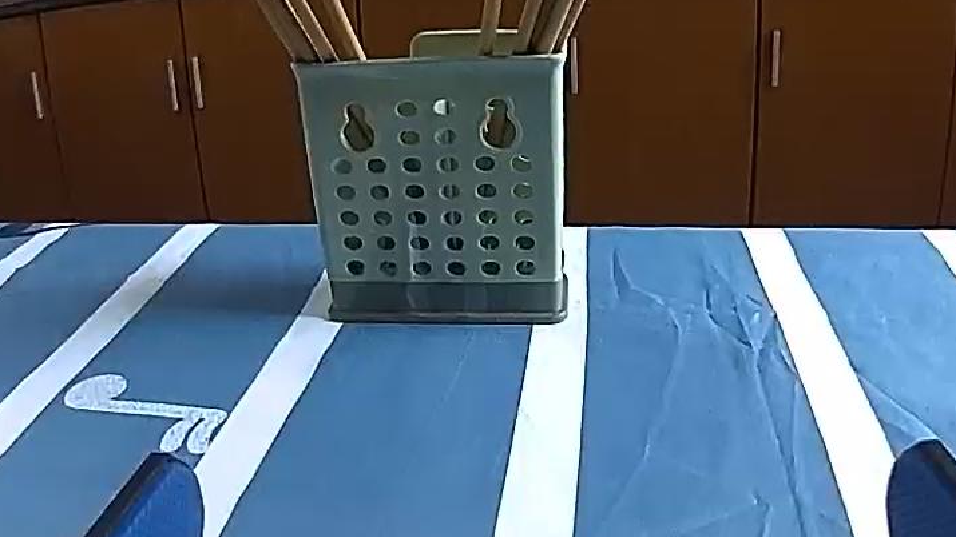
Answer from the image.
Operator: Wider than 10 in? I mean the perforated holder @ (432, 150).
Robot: no
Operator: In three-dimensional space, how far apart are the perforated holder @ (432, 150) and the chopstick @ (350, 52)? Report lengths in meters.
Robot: 0.062 m
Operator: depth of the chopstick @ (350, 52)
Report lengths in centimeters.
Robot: 37.9 cm
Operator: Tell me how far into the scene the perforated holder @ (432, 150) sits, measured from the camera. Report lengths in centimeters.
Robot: 40.0 cm
